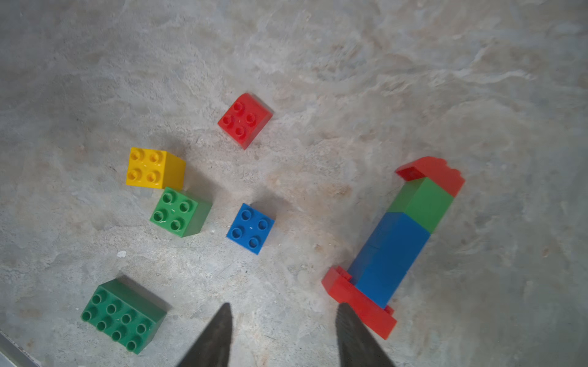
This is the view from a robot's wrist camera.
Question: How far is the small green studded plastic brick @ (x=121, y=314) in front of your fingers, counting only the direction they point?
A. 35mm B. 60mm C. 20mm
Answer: B.

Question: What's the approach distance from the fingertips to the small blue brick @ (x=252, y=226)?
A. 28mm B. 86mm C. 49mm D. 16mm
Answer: B.

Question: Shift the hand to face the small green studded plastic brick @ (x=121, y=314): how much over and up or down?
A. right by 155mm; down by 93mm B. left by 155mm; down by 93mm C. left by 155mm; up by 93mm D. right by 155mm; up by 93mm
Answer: B.

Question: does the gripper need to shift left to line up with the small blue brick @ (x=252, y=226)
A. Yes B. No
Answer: A.

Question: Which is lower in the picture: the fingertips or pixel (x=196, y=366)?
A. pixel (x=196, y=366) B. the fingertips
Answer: A.

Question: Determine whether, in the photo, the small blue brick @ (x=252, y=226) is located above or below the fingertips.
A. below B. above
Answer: B.

